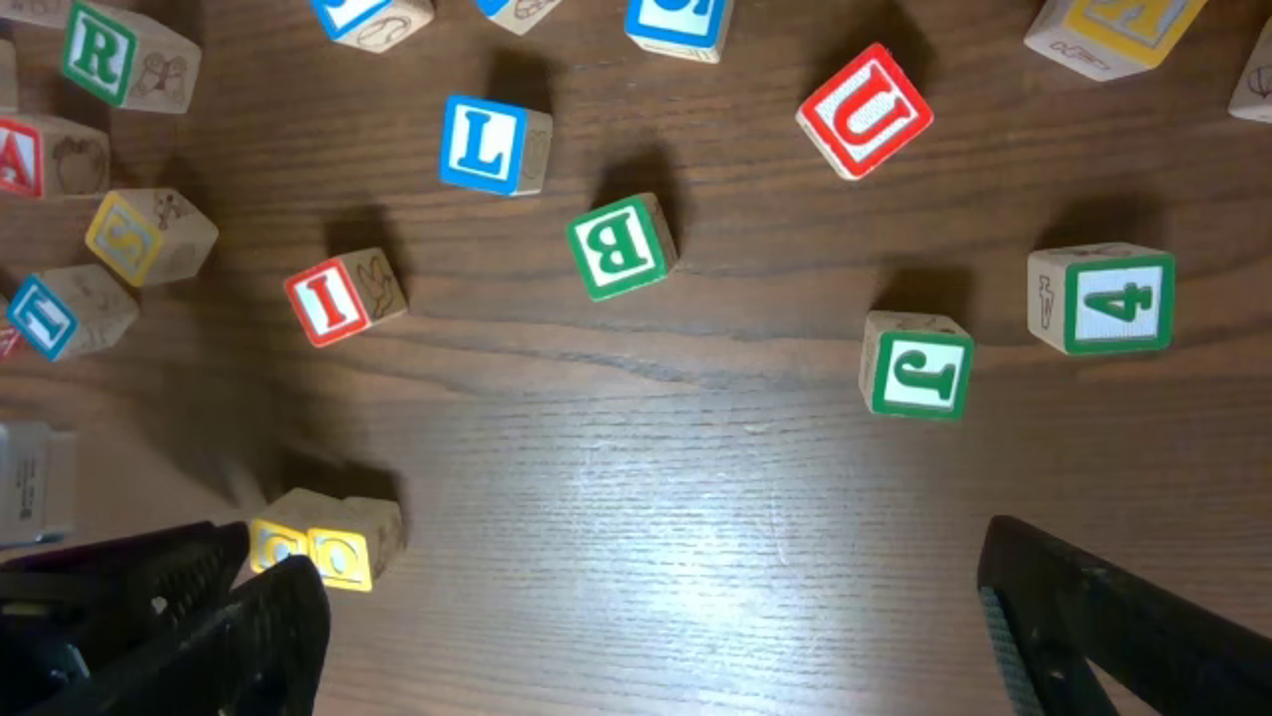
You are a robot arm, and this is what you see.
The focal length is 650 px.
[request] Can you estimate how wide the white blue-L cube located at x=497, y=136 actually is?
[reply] About 3.7 cm.
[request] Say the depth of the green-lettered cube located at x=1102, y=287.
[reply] About 19.8 cm from the camera.
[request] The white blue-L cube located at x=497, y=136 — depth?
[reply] That's 22.4 cm.
